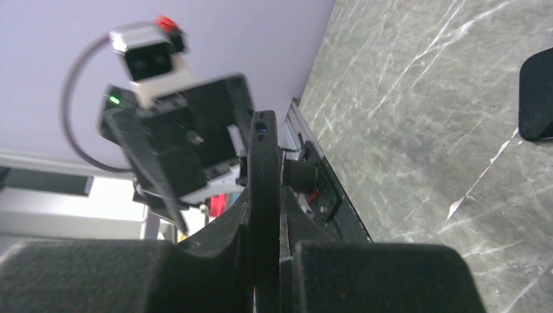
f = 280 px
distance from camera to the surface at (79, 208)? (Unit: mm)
3017 millimeters
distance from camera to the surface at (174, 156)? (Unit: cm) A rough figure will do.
27 centimeters
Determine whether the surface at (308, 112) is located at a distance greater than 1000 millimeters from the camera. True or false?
False
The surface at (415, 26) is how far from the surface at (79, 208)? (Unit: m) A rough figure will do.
3.62 meters
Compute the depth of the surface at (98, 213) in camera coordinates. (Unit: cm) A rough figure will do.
304 centimeters
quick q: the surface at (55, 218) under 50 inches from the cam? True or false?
False
